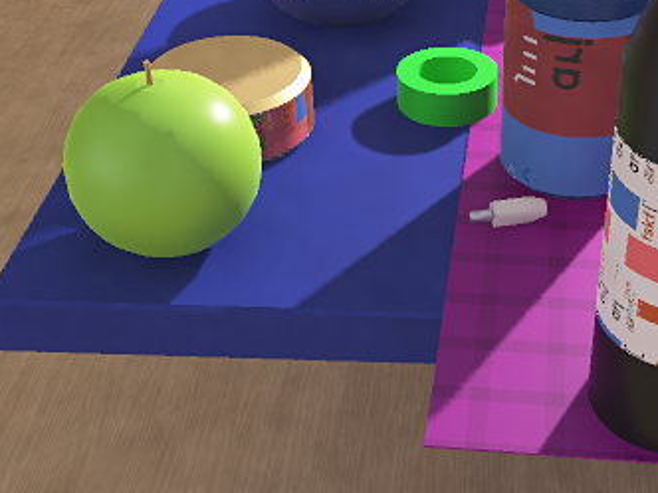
From the viewpoint of this photo, the surface at 74,46 is 230 cm away.
From the viewpoint of this photo, the surface at 599,86 is 46 cm away.
From the viewpoint of this photo, the jar @ 569,58 is 46 cm away.
From the viewpoint of this photo, the surface at 357,436 is 137 cm away.
From the viewpoint of this photo, the surface at 435,187 is 52 cm away.
From the viewpoint of this photo, the surface at 583,137 is 48 cm away.
